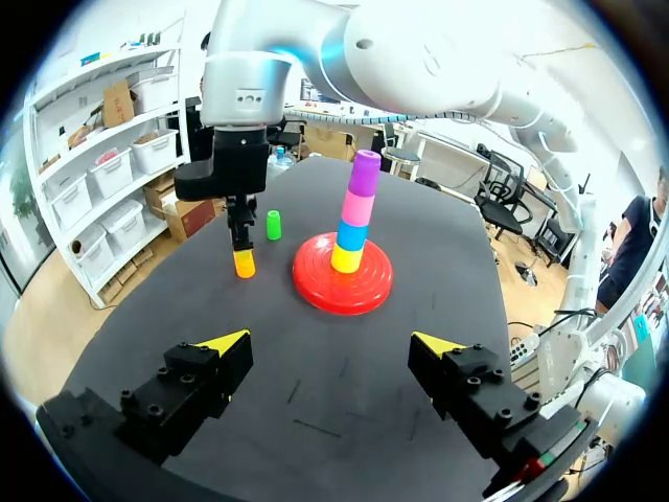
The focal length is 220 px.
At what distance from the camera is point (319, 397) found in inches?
9.06

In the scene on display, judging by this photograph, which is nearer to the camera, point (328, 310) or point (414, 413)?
point (414, 413)

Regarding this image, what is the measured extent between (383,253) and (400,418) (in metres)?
0.288

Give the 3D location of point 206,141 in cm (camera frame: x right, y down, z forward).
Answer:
(-129.1, -108.7, 161.4)

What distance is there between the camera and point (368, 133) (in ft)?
7.697

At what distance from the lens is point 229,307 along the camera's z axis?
1.009 ft

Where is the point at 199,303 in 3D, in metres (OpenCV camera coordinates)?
(-0.233, 0.079, 0.301)

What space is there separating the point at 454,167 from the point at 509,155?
0.774 metres

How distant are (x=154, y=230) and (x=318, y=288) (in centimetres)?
166.3

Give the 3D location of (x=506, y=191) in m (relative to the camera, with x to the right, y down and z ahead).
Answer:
(1.812, -0.696, 1.846)

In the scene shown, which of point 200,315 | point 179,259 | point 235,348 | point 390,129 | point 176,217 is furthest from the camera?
point 390,129

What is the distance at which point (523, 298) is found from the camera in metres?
1.447

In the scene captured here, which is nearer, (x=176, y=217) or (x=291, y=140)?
(x=176, y=217)

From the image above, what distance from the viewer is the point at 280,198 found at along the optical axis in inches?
22.73

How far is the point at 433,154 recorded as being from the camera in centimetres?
229.2

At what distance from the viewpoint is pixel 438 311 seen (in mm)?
354

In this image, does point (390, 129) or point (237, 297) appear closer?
point (237, 297)

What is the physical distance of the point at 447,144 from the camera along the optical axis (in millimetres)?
1912

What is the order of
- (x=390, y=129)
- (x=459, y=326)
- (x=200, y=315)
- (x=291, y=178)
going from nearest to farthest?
(x=200, y=315) < (x=459, y=326) < (x=291, y=178) < (x=390, y=129)

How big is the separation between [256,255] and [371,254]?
0.719 ft

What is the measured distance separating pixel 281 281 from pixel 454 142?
2531 mm

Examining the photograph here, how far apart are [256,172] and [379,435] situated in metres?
0.347

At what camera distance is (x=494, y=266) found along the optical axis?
0.481 meters
